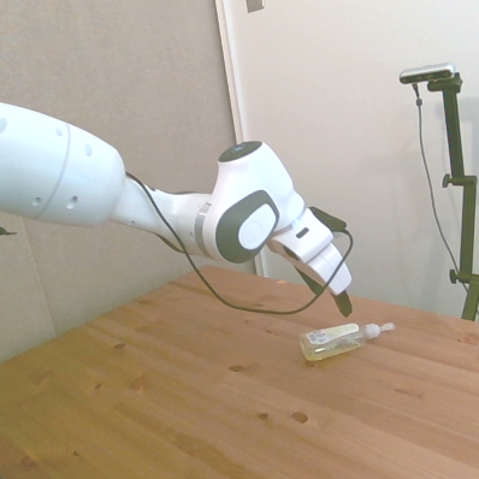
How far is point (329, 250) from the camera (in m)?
0.705
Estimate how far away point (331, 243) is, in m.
0.711
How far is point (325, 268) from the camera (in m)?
0.700
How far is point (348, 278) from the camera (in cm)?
72.0
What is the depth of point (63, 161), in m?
0.474
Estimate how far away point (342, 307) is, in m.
0.796
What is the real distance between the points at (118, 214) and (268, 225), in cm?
20.1
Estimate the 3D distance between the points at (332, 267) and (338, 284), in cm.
3.0
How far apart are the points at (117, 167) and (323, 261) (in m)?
0.323
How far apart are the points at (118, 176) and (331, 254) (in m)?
0.327
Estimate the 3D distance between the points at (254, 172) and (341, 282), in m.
0.210
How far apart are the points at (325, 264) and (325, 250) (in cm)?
2.0
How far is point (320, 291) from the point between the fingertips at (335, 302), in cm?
4.1
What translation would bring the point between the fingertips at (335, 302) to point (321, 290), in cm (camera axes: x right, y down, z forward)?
-2.1, -1.6, 3.1
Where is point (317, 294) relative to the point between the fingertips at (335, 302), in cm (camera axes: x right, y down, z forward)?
-3.0, -1.0, 2.8
